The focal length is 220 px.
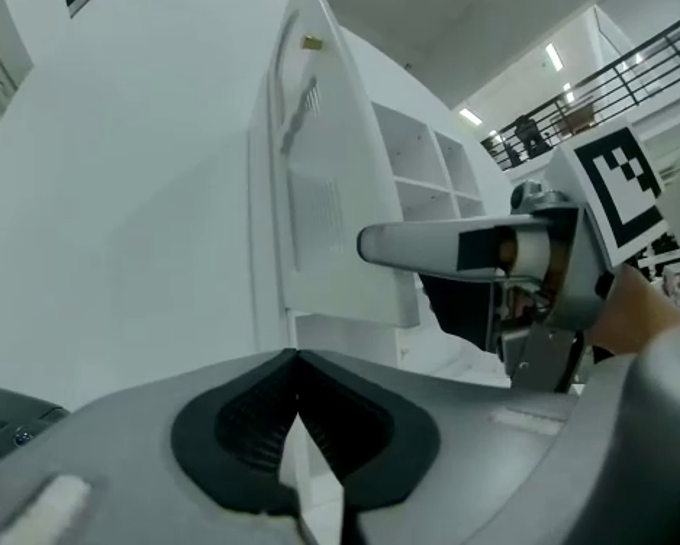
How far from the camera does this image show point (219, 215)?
568 mm

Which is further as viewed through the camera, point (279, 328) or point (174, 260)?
point (174, 260)

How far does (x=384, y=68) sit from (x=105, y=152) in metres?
1.71

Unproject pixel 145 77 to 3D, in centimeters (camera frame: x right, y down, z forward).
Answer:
(-69.8, -73.8, 41.9)

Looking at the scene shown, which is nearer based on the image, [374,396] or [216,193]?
[374,396]

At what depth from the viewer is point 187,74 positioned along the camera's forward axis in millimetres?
510

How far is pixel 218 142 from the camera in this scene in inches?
22.60

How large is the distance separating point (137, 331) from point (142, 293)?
10.6cm

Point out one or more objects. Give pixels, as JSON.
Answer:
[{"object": "door", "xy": [325, 212]}]

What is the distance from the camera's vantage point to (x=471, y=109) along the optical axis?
3992 mm

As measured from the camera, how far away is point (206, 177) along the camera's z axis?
55.1 cm

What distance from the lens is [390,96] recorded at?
111.6 cm

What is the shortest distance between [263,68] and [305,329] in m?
1.10

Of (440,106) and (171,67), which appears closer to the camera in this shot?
(171,67)

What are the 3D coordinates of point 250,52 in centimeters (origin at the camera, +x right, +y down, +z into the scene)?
(-36.3, -101.8, 65.7)

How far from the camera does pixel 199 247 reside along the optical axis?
53.1 cm

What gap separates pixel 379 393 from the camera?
2.80 inches

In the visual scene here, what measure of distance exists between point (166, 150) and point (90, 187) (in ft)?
0.89
